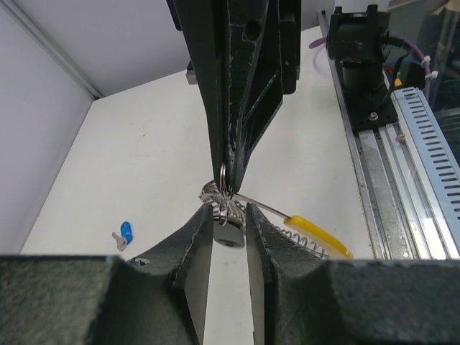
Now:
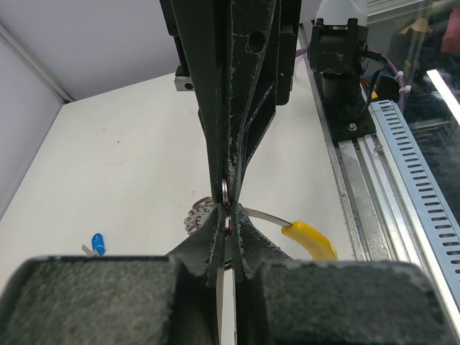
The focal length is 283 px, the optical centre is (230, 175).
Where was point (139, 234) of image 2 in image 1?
[163, 223]
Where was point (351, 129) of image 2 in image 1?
[372, 118]
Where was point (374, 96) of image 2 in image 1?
[397, 84]
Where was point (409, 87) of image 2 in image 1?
[436, 73]
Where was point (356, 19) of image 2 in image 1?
[376, 5]
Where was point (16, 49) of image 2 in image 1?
[51, 50]
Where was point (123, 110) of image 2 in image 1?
[148, 104]
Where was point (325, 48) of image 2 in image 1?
[343, 37]
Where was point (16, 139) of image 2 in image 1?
[52, 135]
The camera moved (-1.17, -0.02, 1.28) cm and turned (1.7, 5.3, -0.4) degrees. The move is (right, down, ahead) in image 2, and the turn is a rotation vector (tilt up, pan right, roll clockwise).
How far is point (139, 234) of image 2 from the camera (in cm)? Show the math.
Match in image 1: (163, 223)
Lens distortion: small
Corrected for the turn = (163, 223) rotated by (-1.7, -5.3, 0.4) degrees = (134, 233)
Shift in x = 134 − 139 = -5 px, too small to triangulate
Depth ≈ 47.9 cm
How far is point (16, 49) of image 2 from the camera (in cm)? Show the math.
Match in image 1: (51, 50)
Lens distortion: small
Corrected for the turn = (51, 50) rotated by (-1.7, -5.3, 0.4) degrees = (16, 51)
Shift in y = 51 − 49 = 2 px, too small to triangulate
Depth ≈ 74.5 cm
